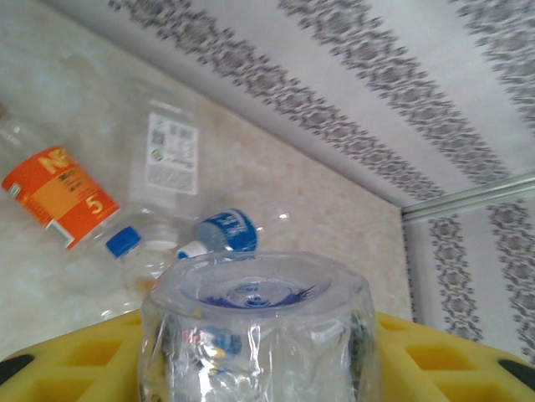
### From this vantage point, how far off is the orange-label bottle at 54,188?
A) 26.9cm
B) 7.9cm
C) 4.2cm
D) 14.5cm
A

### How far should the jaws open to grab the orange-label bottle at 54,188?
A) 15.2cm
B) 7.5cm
B

